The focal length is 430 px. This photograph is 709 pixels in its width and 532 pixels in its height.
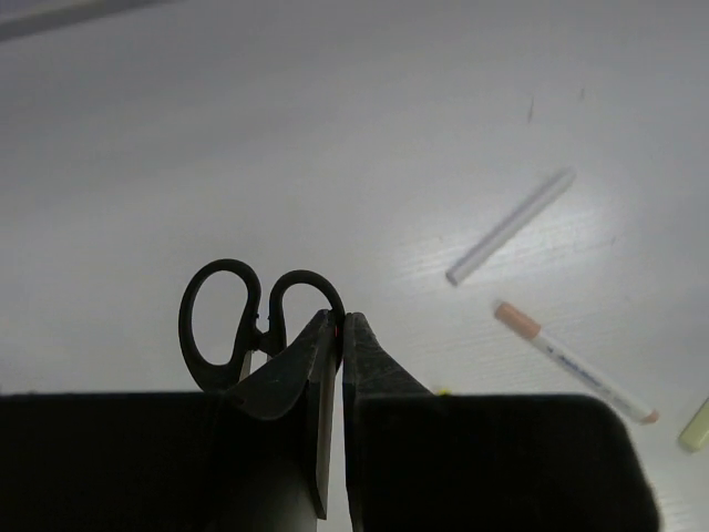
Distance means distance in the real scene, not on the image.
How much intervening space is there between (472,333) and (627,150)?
0.20 metres

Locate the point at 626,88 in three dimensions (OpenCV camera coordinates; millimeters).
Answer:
(225, -154, 358)

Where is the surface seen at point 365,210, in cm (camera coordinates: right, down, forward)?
(0.6, -5.0, 34.7)

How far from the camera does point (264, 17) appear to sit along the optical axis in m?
0.40

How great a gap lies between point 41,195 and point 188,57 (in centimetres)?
17.8

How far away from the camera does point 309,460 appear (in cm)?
7.6

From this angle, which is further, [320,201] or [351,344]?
[320,201]

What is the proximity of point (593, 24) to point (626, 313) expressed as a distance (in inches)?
9.97

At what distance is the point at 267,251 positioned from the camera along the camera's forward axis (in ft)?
1.13

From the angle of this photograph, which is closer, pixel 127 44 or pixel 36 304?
pixel 36 304

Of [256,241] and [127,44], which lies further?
[127,44]

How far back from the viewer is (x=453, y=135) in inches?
14.09

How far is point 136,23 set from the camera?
1.341ft

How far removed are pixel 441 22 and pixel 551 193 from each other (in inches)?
7.29

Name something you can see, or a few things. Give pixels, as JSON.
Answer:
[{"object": "small black scissors", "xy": [223, 267]}]

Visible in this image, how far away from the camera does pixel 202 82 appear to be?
386 millimetres

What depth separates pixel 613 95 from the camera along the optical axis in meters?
0.36

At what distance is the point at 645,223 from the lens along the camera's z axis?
1.086 ft
